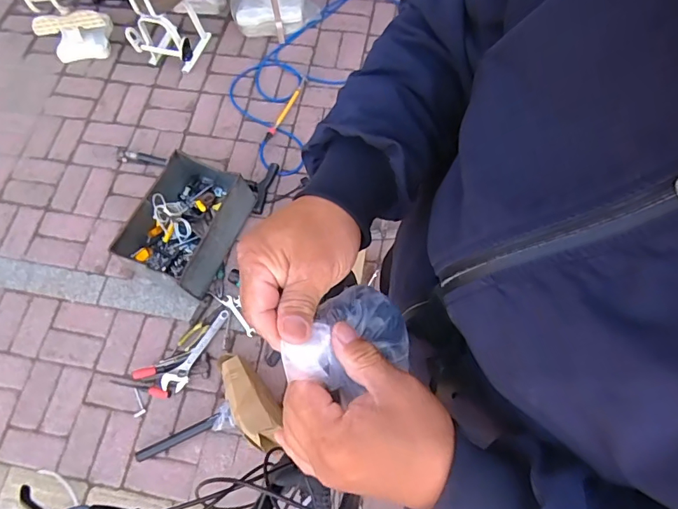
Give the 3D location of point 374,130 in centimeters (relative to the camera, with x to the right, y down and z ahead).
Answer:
(2.6, -9.3, 34.6)

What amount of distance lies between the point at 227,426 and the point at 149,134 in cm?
108.2

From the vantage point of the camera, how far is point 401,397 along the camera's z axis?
0.960 feet

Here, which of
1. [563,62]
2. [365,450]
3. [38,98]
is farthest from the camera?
[38,98]

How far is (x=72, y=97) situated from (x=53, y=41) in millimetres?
284

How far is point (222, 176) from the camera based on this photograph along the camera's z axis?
62.45 inches

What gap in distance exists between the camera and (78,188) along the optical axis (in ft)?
5.296

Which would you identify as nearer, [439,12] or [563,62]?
[563,62]

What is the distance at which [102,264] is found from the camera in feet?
4.996

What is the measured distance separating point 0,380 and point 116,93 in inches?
42.44

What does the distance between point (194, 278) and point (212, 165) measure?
1.551 ft

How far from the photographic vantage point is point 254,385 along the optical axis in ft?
4.210

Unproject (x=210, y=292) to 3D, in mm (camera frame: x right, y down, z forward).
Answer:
(-410, 122, 1470)

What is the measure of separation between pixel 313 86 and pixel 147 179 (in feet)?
2.309

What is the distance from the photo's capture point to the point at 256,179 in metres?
1.631

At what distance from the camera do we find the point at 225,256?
4.844 ft

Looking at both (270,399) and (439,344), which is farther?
(270,399)

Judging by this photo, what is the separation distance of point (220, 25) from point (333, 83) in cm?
57.8

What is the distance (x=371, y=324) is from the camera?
349mm

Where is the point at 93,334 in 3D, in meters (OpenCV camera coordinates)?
(-0.764, 0.249, 1.440)

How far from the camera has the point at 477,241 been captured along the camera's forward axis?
26.5 cm

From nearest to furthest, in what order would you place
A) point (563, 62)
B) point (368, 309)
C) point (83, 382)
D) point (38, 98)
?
point (563, 62)
point (368, 309)
point (83, 382)
point (38, 98)

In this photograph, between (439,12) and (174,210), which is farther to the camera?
(174,210)
